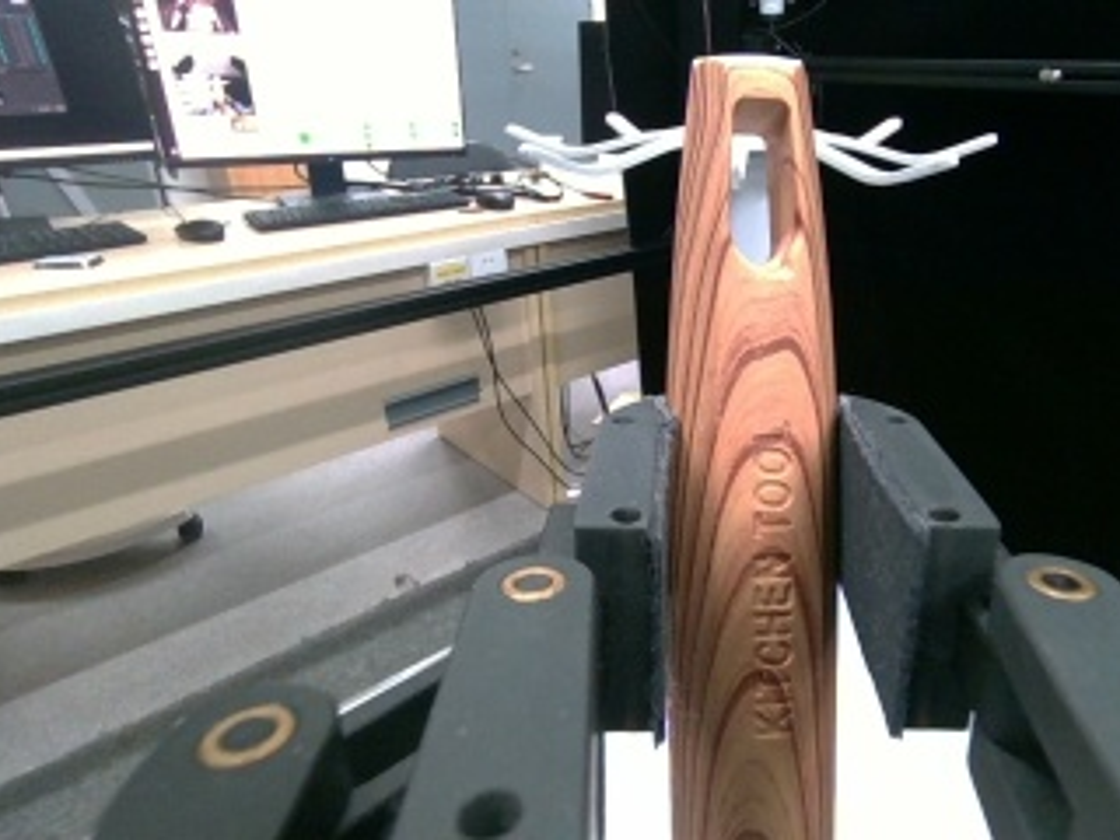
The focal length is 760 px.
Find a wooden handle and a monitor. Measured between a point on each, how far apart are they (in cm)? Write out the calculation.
Wooden handle: at (750, 383), depth ≈ 9.9 cm
Monitor: at (313, 82), depth ≈ 159.2 cm
Difference in the image plane ≈ 105.1 cm
Depth difference = 159.2 − 9.9 = 149.3 cm
Distance = √(difference in the image plane² + depth difference²) = √(105.1² + 149.3²) = 182.6 cm
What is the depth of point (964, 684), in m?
0.079
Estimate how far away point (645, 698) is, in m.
0.081
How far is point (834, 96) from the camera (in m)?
1.303
